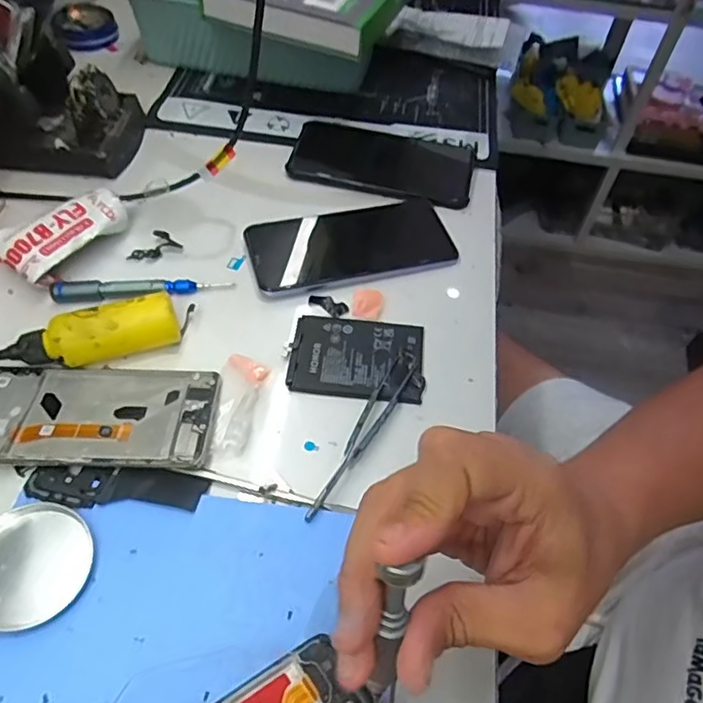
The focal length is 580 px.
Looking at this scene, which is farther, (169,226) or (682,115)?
(682,115)

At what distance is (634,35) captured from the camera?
2.282m

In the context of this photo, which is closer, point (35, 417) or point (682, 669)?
point (682, 669)

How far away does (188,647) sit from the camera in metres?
0.291

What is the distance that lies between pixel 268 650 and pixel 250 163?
421mm

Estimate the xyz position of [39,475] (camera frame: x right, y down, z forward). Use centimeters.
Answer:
(-18.1, 7.2, 34.2)

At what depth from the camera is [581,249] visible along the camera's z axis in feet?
5.367

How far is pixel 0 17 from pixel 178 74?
0.220m

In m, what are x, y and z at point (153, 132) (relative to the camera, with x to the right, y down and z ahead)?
(-0.191, -0.212, 0.572)

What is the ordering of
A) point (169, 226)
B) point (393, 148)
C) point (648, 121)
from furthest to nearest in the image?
point (648, 121), point (393, 148), point (169, 226)

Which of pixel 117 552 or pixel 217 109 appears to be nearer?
pixel 117 552

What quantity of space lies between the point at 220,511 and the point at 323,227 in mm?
255

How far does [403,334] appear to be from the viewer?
1.385ft

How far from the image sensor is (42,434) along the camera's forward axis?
0.360m

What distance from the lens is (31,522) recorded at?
1.065 feet

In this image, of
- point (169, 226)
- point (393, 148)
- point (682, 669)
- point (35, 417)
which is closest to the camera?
point (682, 669)

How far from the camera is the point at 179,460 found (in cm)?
34.8

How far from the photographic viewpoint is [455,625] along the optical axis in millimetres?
220

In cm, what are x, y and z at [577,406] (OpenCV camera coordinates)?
(24.0, 5.9, 60.7)

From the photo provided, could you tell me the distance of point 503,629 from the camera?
0.218m

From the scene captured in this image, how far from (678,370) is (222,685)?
52.82 inches

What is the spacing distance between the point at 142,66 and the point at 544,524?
0.649m

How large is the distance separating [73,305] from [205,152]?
21.0cm
